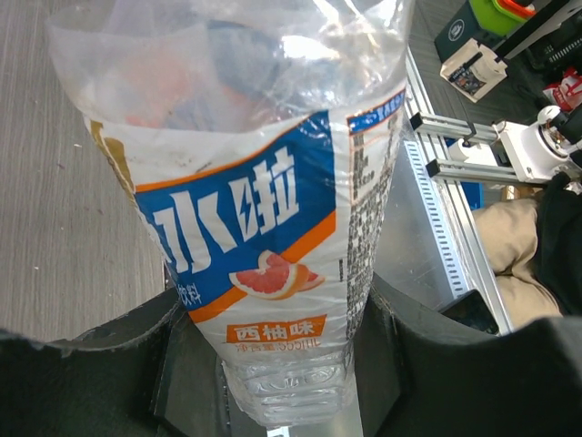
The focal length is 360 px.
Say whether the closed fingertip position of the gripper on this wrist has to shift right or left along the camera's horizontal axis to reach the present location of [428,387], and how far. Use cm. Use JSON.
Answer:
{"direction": "right", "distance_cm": 2.6}

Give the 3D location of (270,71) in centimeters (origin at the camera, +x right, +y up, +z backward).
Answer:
(-0.3, 2.4, -5.7)

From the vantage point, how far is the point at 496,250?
755 mm

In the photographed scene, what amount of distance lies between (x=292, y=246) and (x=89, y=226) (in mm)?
410

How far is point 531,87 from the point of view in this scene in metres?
3.26

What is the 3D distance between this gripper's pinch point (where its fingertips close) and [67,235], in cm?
34.9

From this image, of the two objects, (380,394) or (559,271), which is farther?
(559,271)

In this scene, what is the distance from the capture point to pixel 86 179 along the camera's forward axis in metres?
0.43

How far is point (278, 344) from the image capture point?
101mm

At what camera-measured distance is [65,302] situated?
37.0 cm

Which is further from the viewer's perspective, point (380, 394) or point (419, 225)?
point (419, 225)

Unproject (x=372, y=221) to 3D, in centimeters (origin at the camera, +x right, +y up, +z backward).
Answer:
(1.7, 0.0, -7.4)

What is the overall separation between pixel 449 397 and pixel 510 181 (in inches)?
35.15

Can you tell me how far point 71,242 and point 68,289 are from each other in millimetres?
52

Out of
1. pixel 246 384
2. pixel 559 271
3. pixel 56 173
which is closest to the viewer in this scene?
pixel 246 384

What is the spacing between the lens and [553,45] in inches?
131.11

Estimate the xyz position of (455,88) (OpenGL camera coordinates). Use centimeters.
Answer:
(119.8, 96.6, -260.1)

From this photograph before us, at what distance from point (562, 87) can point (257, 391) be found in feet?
14.00

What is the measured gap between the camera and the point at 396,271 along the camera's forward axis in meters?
0.58

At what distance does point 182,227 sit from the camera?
6.9 cm

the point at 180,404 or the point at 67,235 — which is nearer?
the point at 180,404

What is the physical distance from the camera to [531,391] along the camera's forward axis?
0.04 meters

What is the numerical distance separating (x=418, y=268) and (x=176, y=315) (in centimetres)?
56.8

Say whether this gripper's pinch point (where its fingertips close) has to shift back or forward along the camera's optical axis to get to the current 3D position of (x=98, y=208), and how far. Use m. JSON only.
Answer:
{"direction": "forward", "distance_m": 0.272}

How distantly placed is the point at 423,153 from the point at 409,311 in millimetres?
706

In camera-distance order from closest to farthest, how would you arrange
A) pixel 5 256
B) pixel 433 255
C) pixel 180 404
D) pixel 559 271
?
pixel 180 404, pixel 5 256, pixel 433 255, pixel 559 271

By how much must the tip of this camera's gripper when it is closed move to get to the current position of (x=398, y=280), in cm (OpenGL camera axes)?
(17.4, -7.8, -42.1)
